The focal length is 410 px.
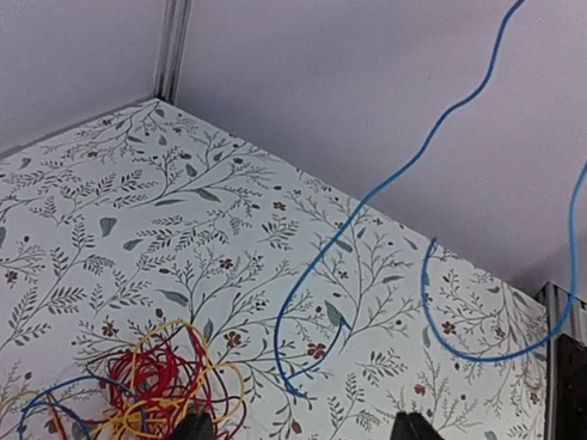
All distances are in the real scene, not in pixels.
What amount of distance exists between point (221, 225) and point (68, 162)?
0.221 m

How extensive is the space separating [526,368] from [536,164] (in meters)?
0.270

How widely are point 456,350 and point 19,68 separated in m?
0.623

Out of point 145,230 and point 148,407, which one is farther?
point 145,230

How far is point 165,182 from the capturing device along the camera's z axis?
0.481 metres

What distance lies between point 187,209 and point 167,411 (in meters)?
0.266

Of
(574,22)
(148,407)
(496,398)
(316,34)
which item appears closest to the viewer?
(148,407)

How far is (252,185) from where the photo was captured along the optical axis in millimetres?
524

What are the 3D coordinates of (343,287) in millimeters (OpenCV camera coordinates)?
(53, 71, 424)

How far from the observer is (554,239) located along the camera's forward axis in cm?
51.3

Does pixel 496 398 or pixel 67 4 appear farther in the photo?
pixel 67 4

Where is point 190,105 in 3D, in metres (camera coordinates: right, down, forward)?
(-0.188, -0.208, 0.709)

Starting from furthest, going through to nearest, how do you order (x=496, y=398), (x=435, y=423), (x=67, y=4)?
(x=67, y=4), (x=496, y=398), (x=435, y=423)

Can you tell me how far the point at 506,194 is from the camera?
0.522 metres

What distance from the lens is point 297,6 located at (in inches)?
21.24

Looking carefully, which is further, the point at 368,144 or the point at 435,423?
the point at 368,144

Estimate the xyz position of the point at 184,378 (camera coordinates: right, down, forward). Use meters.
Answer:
(-0.086, 0.124, 0.295)

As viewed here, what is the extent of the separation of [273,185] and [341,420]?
1.051 ft

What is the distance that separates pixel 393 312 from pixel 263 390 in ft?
0.568

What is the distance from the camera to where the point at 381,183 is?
1.993ft

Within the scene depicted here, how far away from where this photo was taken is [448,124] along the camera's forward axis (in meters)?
0.520

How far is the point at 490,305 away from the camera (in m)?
0.464

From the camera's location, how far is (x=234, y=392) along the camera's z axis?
0.299m
